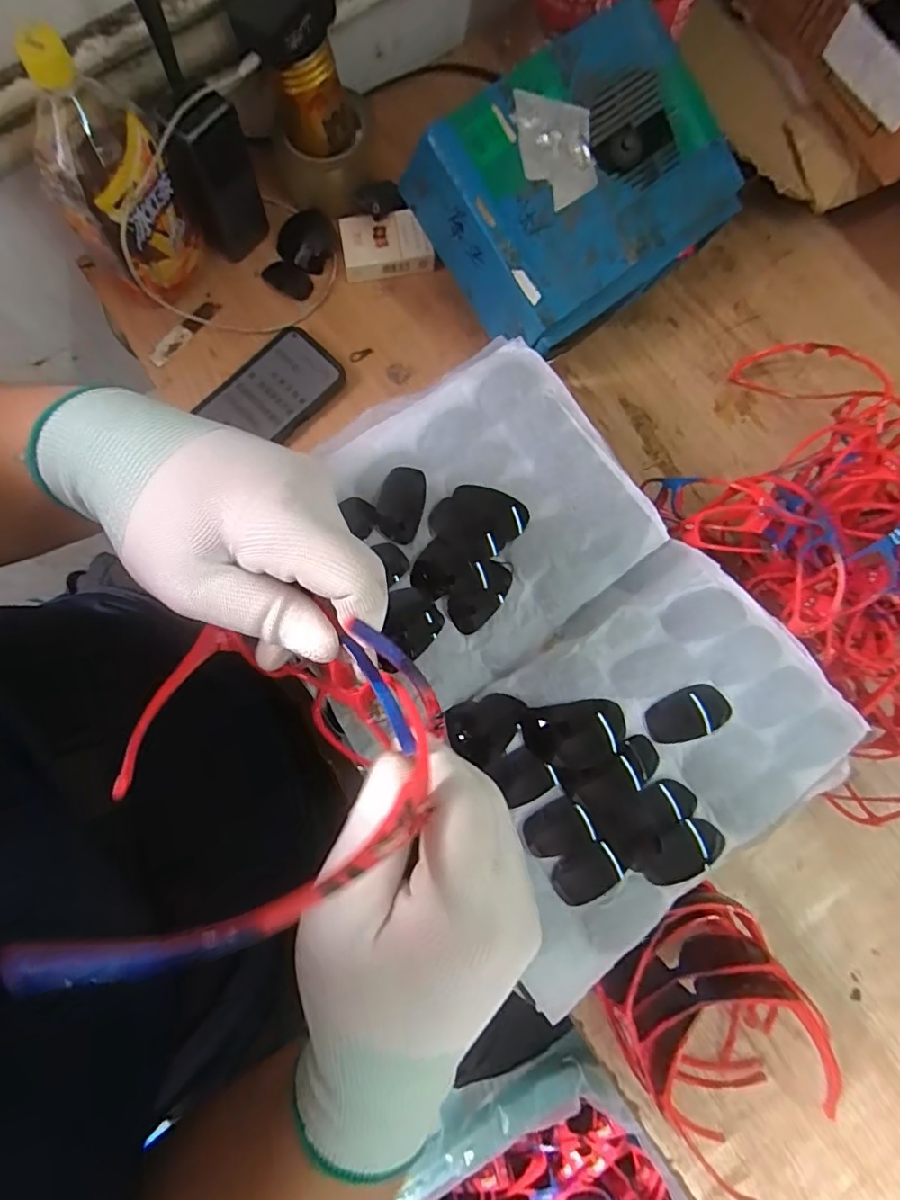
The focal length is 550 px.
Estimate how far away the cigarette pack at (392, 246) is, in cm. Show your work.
Endpoints: (342, 253), (429, 240)
Physical span ≈ 8.9 cm
Apparent span = sqrt((429 - 342)^2 + (253 - 240)^2) = 88 px
Distance from the camera = focal length * physical span / apparent span = 550 * 8.9 / 88 = 55.6 cm
